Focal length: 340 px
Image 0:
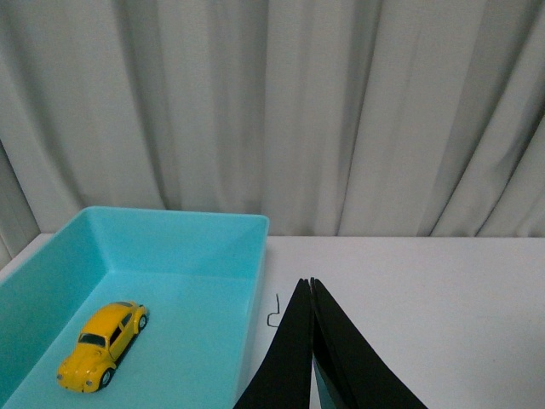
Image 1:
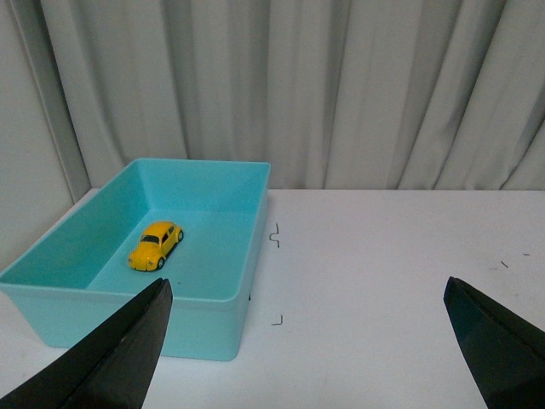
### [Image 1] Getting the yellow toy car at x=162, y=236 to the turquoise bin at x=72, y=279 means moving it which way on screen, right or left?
left

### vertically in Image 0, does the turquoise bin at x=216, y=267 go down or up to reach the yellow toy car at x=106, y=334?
down

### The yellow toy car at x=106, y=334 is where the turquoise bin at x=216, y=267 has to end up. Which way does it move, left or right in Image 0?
left

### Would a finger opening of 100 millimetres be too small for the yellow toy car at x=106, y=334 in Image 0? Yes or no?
no

